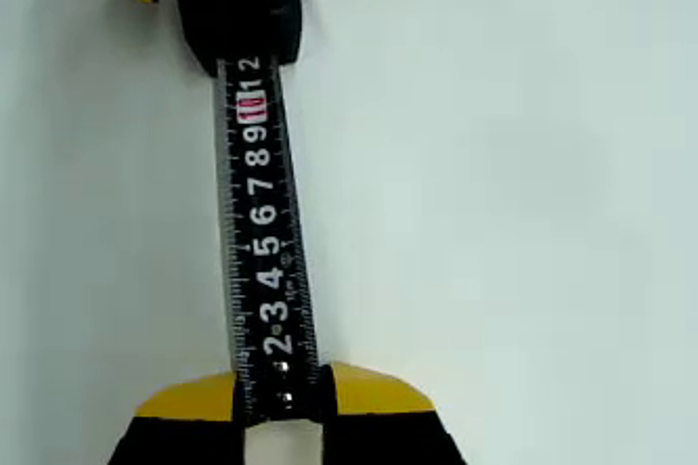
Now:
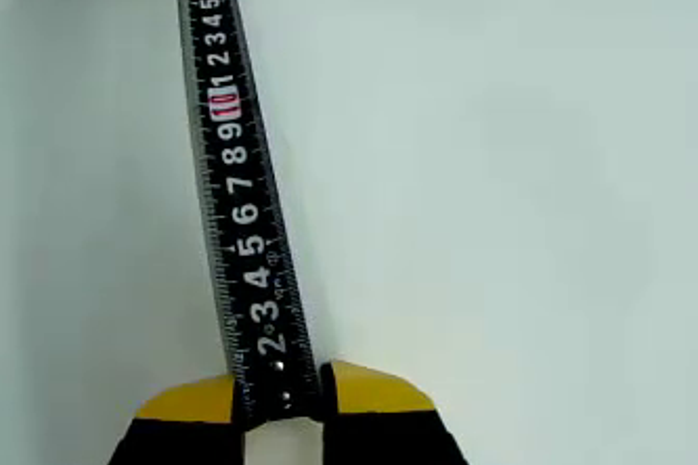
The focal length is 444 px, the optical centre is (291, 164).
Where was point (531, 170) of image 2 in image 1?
[588, 399]
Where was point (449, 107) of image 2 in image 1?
[522, 333]
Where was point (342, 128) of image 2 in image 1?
[404, 357]
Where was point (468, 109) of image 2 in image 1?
[541, 334]
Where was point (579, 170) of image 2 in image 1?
[633, 392]
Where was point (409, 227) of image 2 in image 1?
hidden
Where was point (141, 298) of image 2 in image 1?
out of view
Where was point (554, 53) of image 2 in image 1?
[637, 253]
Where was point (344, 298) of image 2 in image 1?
out of view
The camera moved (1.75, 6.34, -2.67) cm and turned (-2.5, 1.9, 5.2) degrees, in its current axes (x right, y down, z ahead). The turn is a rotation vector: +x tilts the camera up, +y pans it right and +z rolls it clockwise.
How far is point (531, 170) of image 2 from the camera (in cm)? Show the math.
Match in image 1: (588, 399)
Lens distortion: too large to triangulate
Estimated depth: about 14.3 cm
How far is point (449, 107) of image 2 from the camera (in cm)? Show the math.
Match in image 1: (522, 333)
Lens distortion: too large to triangulate
Estimated depth: about 15.4 cm
